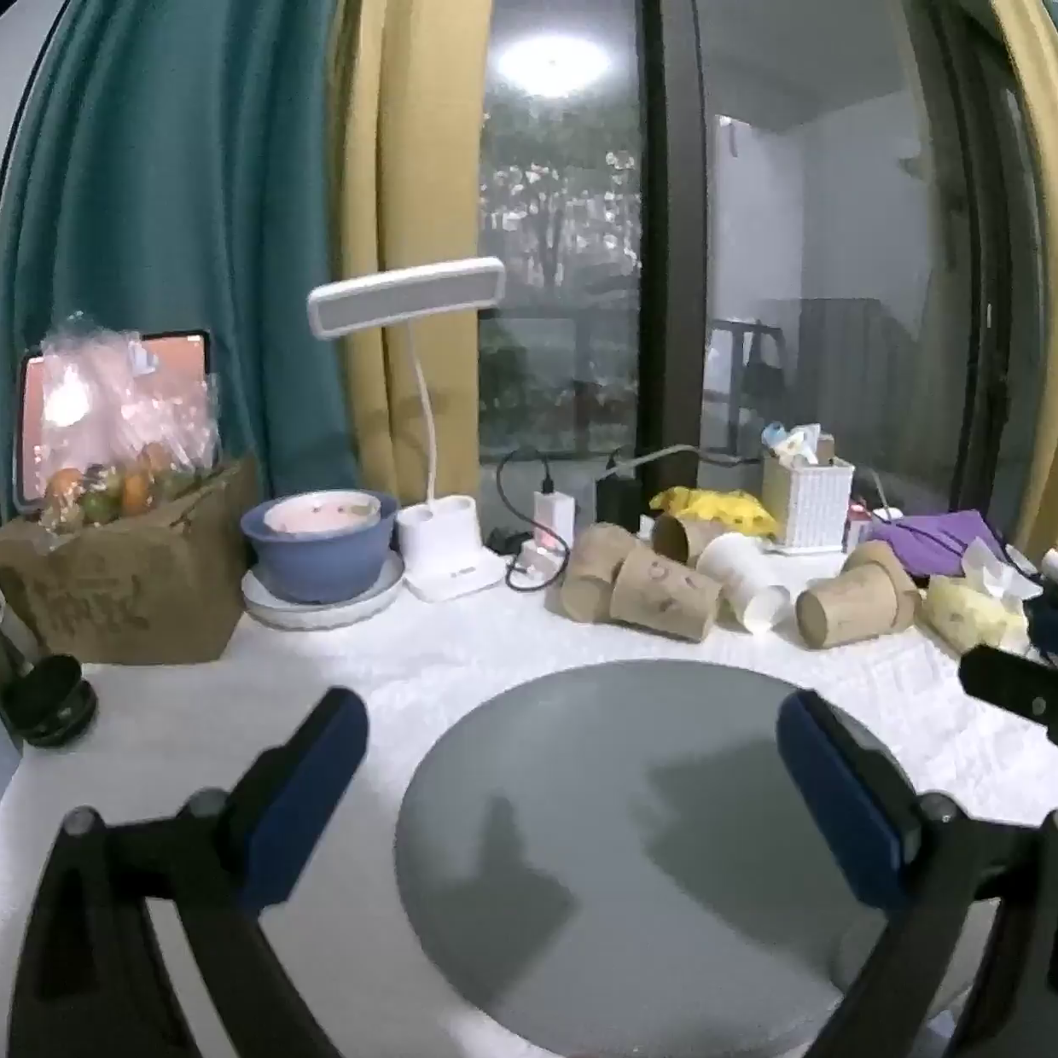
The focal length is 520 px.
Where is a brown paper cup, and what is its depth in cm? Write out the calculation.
Pixel: (668, 598)
Endpoints: (617, 580), (718, 607)
Size in pixels = sqrt((718 - 617)**2 + (607 - 580)**2) = 105 px
Actual size ~ 9.0 cm
Depth = focal length * actual size / size in pixels = 520 * 9.0 / 105 = 44.6 cm
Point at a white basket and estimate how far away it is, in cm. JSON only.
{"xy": [810, 498], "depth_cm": 60.1}
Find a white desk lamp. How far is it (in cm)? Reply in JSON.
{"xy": [445, 556], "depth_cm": 55.0}
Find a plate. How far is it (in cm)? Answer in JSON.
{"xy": [270, 610], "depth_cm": 43.0}
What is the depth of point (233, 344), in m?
0.465
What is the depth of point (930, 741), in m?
0.300
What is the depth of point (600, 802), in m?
0.279
